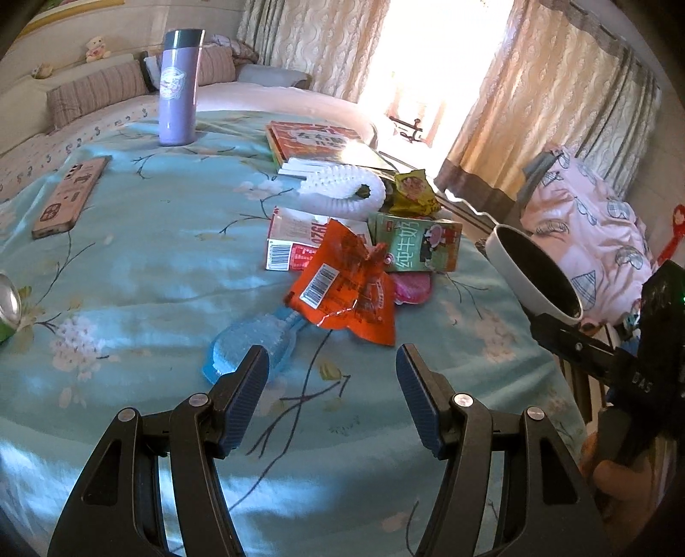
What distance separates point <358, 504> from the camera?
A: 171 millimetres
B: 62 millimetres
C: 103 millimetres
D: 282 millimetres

C: 103 millimetres

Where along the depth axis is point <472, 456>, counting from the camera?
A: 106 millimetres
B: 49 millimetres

B: 49 millimetres

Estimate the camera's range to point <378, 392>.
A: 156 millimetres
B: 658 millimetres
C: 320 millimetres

A: 156 millimetres

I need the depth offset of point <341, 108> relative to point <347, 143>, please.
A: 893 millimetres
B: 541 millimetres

A: 893 millimetres

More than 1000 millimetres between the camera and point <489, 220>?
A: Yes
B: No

A: Yes

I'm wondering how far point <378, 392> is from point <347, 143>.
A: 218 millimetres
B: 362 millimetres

B: 362 millimetres

